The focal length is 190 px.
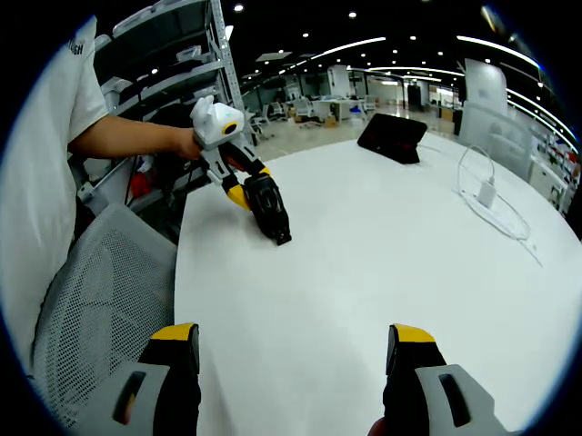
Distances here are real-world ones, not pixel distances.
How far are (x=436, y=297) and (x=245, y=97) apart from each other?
610.7cm

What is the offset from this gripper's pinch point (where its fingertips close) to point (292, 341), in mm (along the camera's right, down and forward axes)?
(-6, 48, 42)

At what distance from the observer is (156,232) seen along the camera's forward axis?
0.310m

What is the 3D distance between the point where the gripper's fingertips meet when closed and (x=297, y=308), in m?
0.073

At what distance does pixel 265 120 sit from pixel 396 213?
17.900ft

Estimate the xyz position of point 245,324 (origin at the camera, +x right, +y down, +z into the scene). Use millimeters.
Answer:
(-53, 103, 187)

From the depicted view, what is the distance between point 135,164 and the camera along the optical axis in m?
0.879

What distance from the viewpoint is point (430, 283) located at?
0.180 meters

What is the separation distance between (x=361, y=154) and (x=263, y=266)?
17.05 inches

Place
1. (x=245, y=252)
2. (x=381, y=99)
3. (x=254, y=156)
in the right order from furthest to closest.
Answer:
(x=381, y=99)
(x=254, y=156)
(x=245, y=252)

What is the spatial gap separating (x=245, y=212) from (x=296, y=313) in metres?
0.230

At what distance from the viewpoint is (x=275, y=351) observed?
0.161m

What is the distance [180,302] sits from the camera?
0.219 m

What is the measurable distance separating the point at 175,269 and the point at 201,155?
21.3 cm

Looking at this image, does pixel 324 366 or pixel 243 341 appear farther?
pixel 243 341

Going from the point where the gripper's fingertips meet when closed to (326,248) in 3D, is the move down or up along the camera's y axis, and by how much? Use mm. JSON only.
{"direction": "up", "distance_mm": 37}

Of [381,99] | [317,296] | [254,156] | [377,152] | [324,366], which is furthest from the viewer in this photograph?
[381,99]

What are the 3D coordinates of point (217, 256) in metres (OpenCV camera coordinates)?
(-0.117, 0.040, 0.276)

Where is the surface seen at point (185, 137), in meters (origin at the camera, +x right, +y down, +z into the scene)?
(-0.195, -0.167, 0.276)

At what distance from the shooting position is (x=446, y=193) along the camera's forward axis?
0.992ft

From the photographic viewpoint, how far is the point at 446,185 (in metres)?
0.323

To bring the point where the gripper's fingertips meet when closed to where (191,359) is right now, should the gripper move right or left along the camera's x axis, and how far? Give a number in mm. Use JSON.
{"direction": "left", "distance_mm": 57}

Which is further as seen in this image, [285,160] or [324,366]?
[285,160]

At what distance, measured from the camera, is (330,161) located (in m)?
0.485

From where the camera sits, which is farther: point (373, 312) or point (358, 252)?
point (358, 252)

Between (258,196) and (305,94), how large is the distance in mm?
6189

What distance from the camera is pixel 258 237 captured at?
294mm
